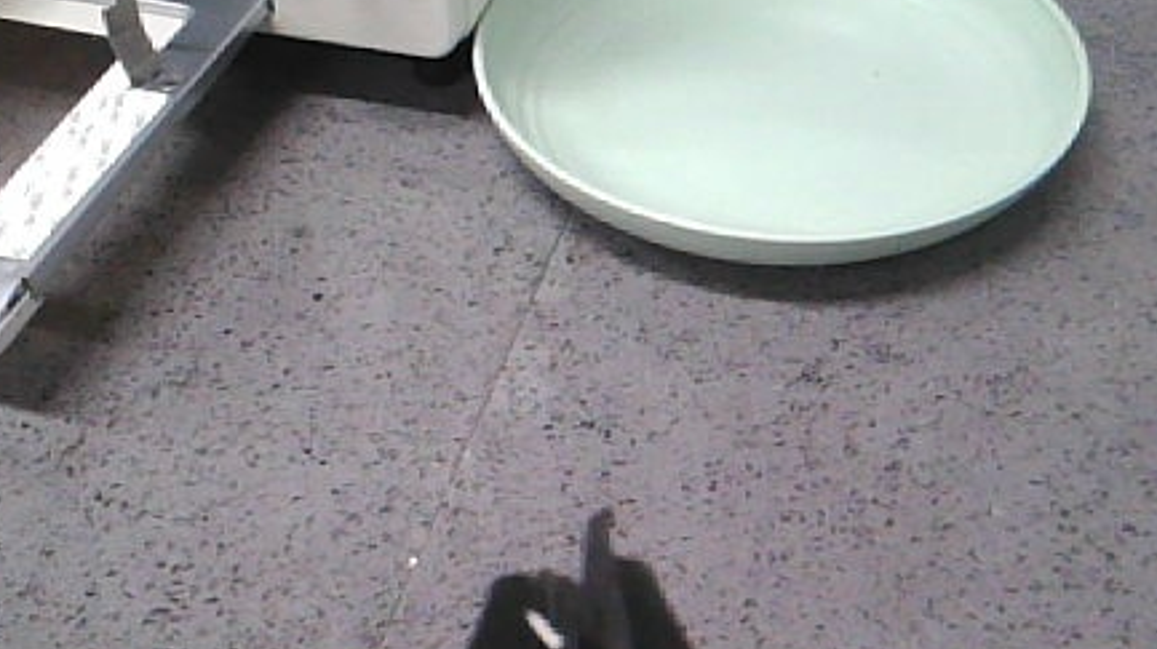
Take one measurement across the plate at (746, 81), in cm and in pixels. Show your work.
Real span ≈ 19.0 cm
Edges: (479, 81), (1088, 81)
Apparent span = 1088 - 479 = 609 px
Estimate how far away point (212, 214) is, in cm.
41.5
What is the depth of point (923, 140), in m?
0.426
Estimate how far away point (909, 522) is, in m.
0.325
